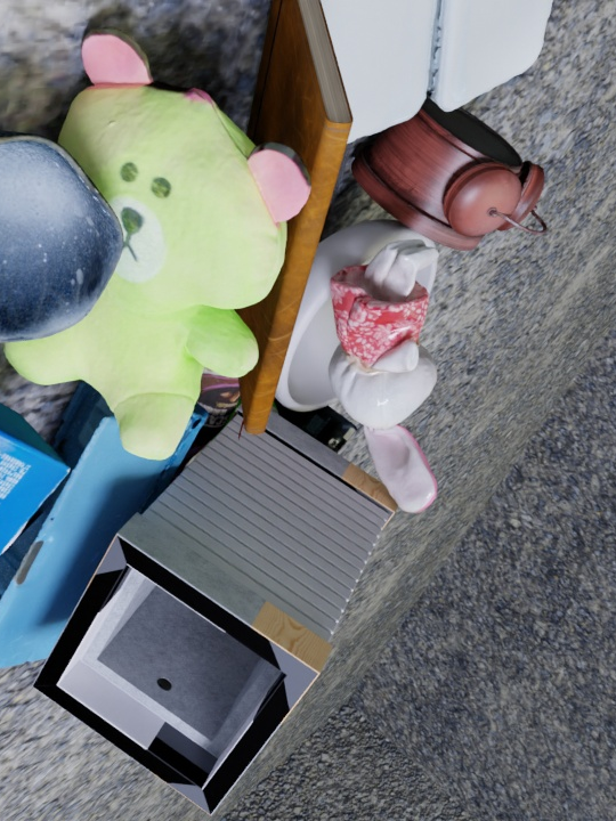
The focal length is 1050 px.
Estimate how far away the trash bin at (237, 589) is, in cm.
74.8
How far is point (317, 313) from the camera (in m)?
0.818
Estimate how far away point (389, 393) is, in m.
0.734
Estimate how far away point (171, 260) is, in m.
0.509
